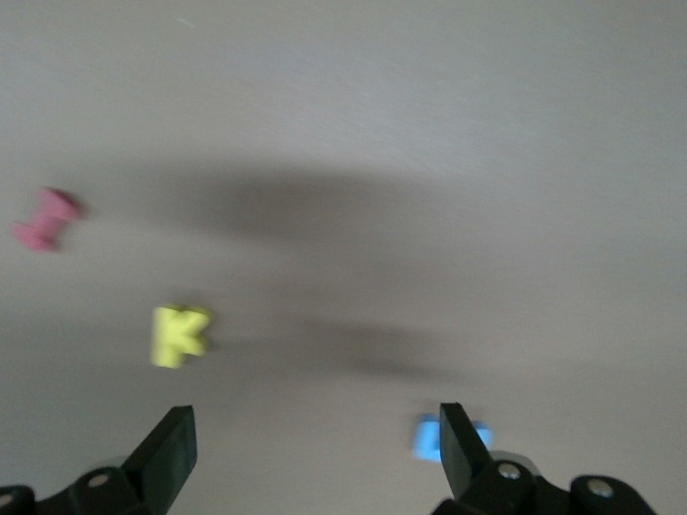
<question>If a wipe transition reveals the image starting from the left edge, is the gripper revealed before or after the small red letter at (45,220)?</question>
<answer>after</answer>
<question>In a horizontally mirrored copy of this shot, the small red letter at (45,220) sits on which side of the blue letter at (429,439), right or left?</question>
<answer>right</answer>
